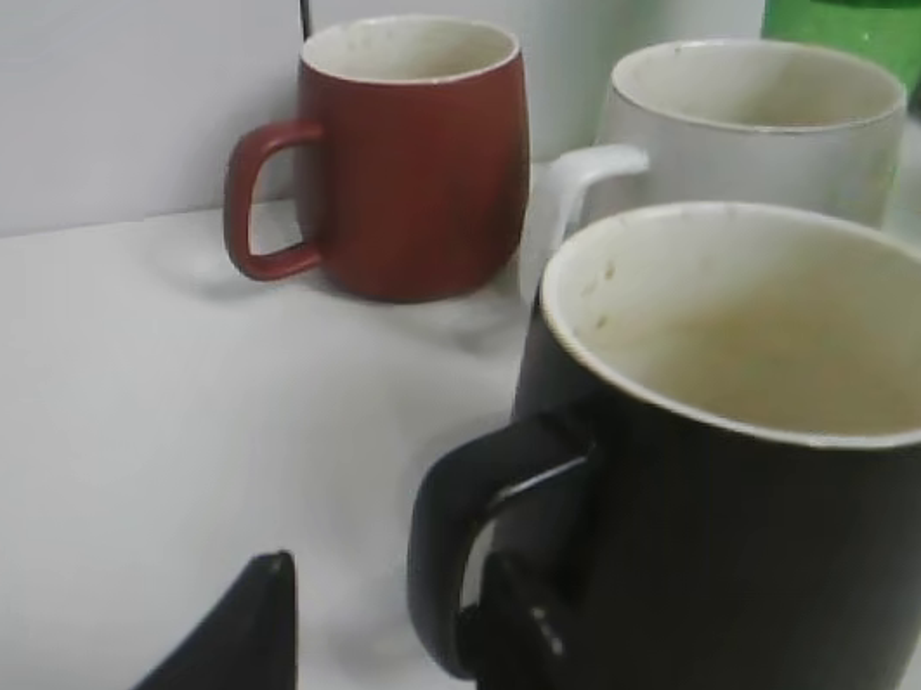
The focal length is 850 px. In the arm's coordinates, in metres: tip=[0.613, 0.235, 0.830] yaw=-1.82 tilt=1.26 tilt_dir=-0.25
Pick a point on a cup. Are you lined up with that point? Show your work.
Cup: pixel (410, 125)
Going straight down, the gripper lands: below the image
Gap right in the image ~ 0.010 m
Gap up in the image ~ 0.197 m
Image right, in the arm's axes = (cos(yaw), sin(yaw)) = (cos(-1.82), sin(-1.82)) = (-0.247, -0.969)
Image up, in the arm's axes = (-sin(yaw), cos(yaw)) = (0.969, -0.247)
Move = gap right * image right + gap up * image up = 0.010 * (-0.247, -0.969) + 0.197 * (0.969, -0.247) = (0.188, -0.058) m
Target = tip + move = (0.613, 0.235) + (0.188, -0.058) = (0.801, 0.177) m
Distance to move = sqrt(0.188**2 + (-0.058)**2) = 0.197 m
Lined up (within 0.02 m)? 0.197 >= 0.02, so no
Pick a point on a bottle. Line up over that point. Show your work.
Bottle: pixel (876, 30)
Going straight down, the gripper lands: below the image
Gap right in the image ~ 0.164 m
Gap up in the image ~ 0.223 m
Image right, in the arm's axes = (cos(yaw), sin(yaw)) = (cos(-1.82), sin(-1.82)) = (-0.247, -0.969)
Image up, in the arm's axes = (-sin(yaw), cos(yaw)) = (0.969, -0.247)
Move = gap right * image right + gap up * image up = 0.164 * (-0.247, -0.969) + 0.223 * (0.969, -0.247) = (0.176, -0.214) m
Target = tip + move = (0.613, 0.235) + (0.176, -0.214) = (0.789, 0.021) m
Distance to move = sqrt(0.176**2 + (-0.214)**2) = 0.277 m
Lined up before moving (within 0.02 m)? 0.277 >= 0.02, so no
